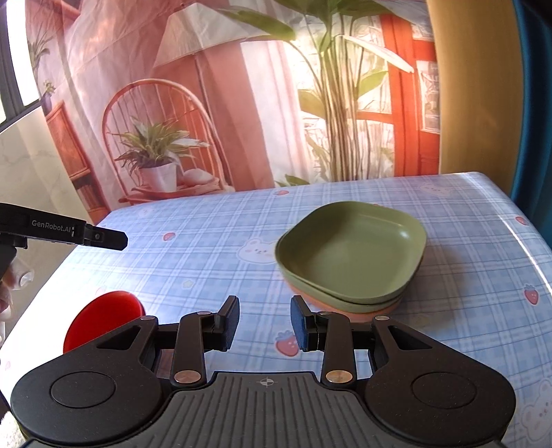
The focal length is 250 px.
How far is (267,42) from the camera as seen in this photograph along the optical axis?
1.323 ft

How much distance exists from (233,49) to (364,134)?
1.071ft

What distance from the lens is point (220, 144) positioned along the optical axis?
0.592 m

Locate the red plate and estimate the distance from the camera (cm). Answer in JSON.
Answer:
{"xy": [104, 319], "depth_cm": 26.6}

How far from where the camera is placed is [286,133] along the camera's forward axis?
531 mm

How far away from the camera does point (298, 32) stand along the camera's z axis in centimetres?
37.6

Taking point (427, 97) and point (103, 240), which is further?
point (427, 97)

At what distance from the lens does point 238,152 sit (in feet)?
1.961

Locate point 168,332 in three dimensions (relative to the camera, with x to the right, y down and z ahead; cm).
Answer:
(-3.4, 3.2, 8.3)

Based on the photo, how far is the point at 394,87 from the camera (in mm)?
389

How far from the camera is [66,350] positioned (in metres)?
0.207

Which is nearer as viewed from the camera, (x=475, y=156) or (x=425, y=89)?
(x=425, y=89)

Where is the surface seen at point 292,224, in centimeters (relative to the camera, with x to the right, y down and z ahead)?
(4.3, -2.6, 39.7)

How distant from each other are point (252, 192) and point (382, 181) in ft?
0.857

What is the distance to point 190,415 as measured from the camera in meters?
0.044

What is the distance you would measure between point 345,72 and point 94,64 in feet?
2.233

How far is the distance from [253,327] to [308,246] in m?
0.116

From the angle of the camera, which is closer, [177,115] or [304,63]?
[304,63]
